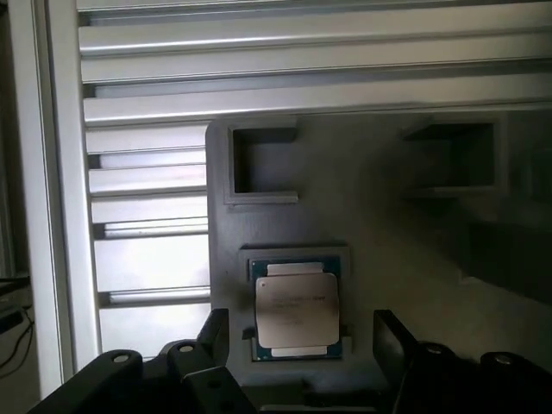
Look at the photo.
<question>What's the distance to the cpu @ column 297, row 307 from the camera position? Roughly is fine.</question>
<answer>~17 centimeters.</answer>
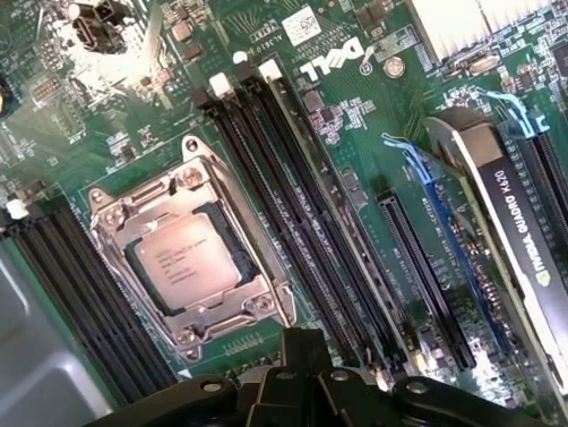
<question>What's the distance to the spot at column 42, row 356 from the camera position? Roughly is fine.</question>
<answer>~23 centimeters.</answer>
